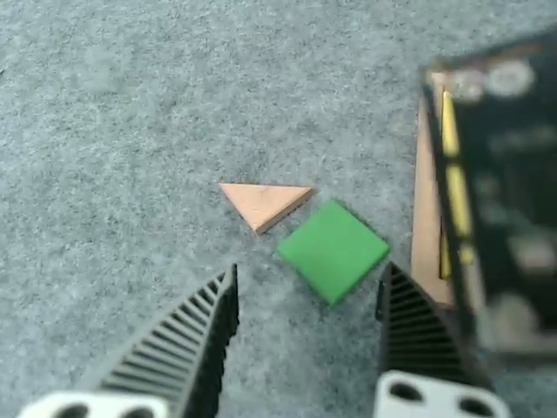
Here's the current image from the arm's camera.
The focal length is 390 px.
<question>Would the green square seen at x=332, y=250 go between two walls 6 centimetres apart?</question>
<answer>yes</answer>
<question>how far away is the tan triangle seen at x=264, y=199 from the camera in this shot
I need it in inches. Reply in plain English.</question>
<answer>The camera is separated from the tan triangle seen at x=264, y=199 by 7.4 inches.</answer>
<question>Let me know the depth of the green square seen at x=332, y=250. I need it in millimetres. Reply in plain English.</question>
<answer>Along the camera's viewing axis, the green square seen at x=332, y=250 is 165 millimetres out.</answer>
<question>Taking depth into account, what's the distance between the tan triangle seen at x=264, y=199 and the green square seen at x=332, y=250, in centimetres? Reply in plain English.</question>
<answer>Straight-line distance, the tan triangle seen at x=264, y=199 to the green square seen at x=332, y=250: 4.3 centimetres.</answer>
